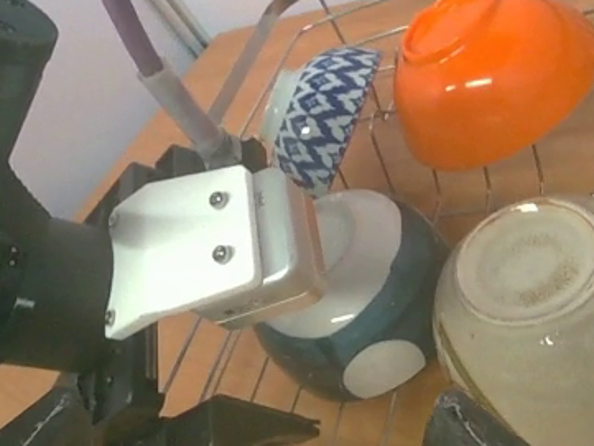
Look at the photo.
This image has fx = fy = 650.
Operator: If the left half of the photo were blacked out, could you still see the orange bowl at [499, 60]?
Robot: yes
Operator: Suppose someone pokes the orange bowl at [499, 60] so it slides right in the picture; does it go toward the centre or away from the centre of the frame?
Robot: away from the centre
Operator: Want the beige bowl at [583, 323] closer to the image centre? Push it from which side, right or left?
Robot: right
